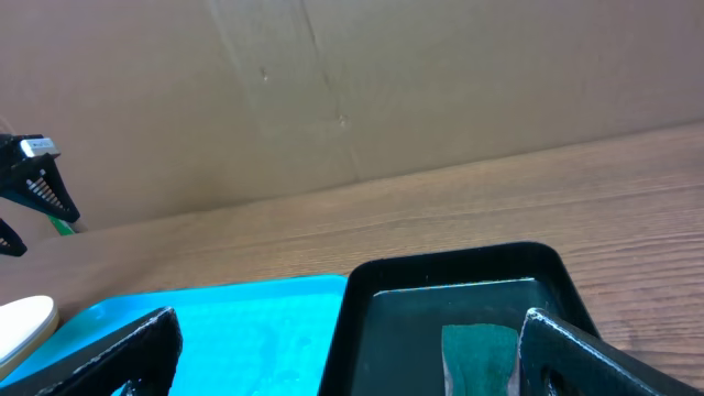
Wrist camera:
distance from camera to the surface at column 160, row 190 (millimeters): 774
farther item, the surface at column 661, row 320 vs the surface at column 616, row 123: surface at column 616, row 123
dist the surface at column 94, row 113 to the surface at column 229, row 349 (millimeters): 607
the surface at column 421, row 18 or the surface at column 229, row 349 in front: surface at column 229, row 349
